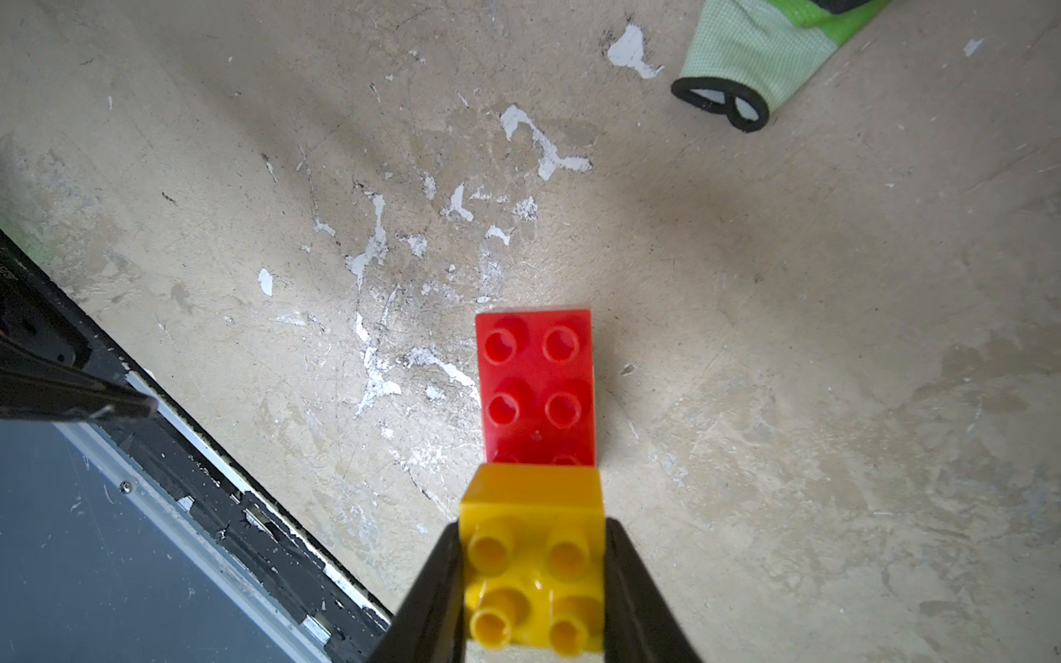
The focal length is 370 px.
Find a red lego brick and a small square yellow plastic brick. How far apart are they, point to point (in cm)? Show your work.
Red lego brick: pixel (536, 346), depth: about 9.9 cm
Small square yellow plastic brick: pixel (532, 509), depth: about 8.0 cm
Gap in the image plane: about 3.2 cm
Depth gap = 9.9 - 8.0 = 1.9 cm
Straight-line distance = sqrt(gap in the image plane^2 + depth gap^2) = sqrt(3.2^2 + 1.9^2) = 3.7 cm
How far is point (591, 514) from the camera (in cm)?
7.9
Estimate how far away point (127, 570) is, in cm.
31.7
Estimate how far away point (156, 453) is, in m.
0.301
